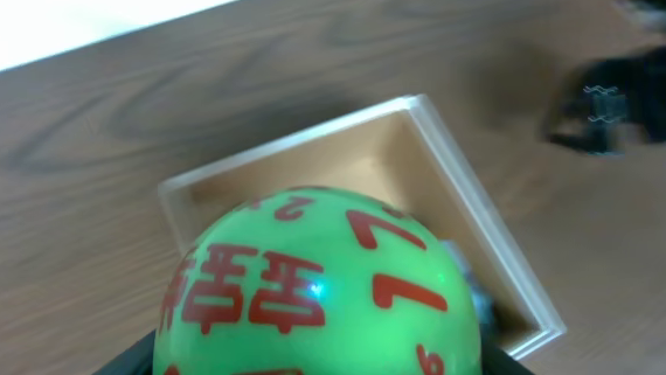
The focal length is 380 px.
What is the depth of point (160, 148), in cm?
35.9
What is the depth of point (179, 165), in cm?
35.5
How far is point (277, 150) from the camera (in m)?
0.27
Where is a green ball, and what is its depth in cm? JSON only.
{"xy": [319, 314], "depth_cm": 5.4}
